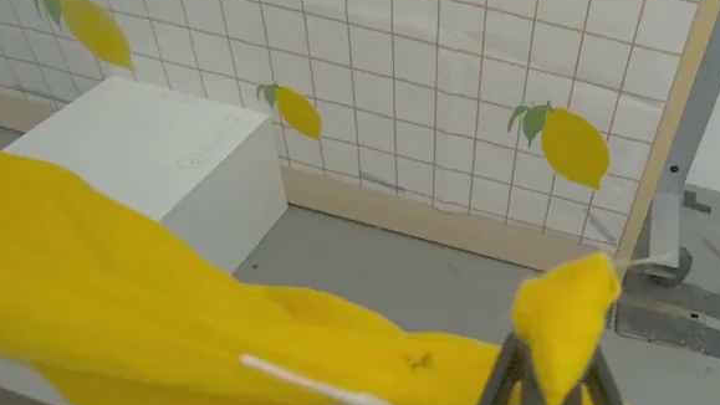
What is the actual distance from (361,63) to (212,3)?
0.176 meters

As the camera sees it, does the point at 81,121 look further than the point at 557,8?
Yes

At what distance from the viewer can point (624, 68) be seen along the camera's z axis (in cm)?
59.3

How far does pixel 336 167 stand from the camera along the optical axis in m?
0.843

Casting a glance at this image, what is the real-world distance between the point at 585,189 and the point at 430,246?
24.3 centimetres

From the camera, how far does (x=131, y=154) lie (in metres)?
0.783

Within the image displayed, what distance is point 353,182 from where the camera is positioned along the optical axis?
84.6 centimetres

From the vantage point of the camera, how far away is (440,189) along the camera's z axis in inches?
31.00

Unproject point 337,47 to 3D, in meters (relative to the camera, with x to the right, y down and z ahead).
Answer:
(-0.019, -0.168, 0.734)

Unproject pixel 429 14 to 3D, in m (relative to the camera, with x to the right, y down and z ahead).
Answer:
(0.074, -0.191, 0.659)

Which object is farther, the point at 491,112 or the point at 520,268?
the point at 520,268

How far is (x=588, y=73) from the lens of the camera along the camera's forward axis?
24.15 inches

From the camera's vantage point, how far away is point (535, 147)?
691 mm

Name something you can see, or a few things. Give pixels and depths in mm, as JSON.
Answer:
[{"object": "white box", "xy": [153, 153], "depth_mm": 782}]

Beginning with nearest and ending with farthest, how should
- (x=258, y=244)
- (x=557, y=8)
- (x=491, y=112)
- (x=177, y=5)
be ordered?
(x=557, y=8) < (x=491, y=112) < (x=177, y=5) < (x=258, y=244)

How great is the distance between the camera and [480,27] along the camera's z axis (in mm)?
641

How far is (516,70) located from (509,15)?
5.6cm

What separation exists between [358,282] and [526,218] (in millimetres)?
231
